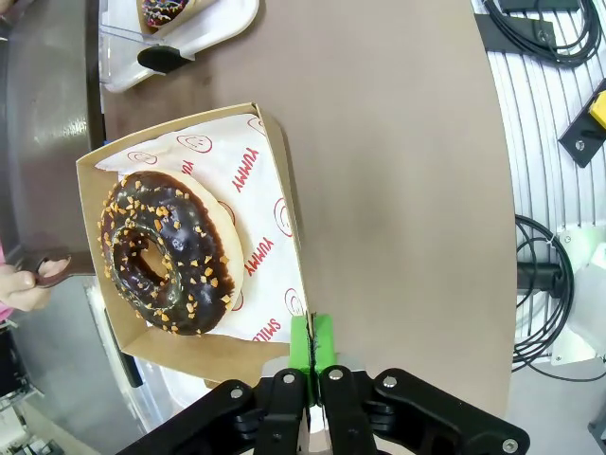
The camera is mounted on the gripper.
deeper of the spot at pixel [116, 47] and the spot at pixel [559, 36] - the spot at pixel [116, 47]
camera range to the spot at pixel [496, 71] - 41.8 centimetres
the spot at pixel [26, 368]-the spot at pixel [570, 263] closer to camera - the spot at pixel [570, 263]
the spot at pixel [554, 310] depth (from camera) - 42.4 centimetres
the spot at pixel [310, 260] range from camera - 42.7 centimetres
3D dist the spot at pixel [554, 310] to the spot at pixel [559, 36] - 43.5 centimetres
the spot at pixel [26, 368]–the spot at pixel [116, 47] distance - 470.4 centimetres
